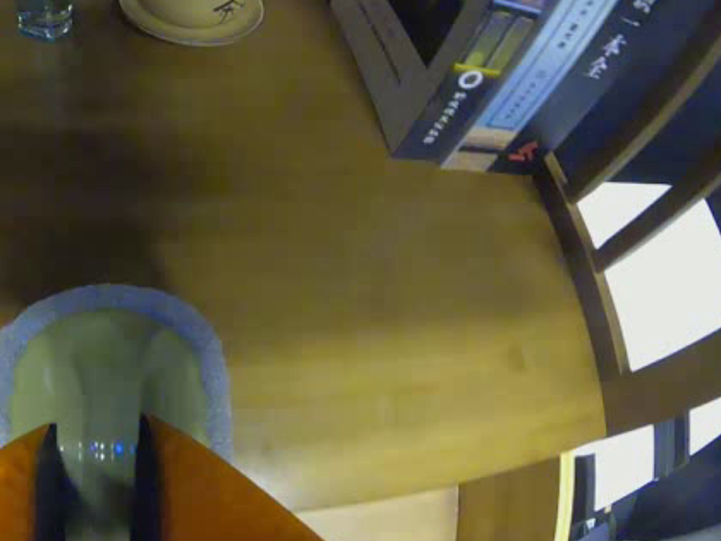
What depth does the camera see the saucer seen at 162,28 at? No need to be exact.
Answer: around 29 centimetres
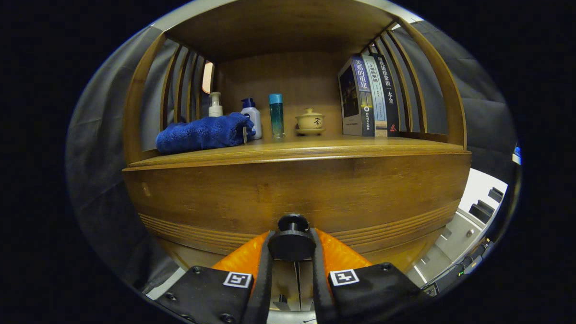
What depth does the camera see the books seen at 369,96 at? No need to be exact.
Answer: around 31 centimetres
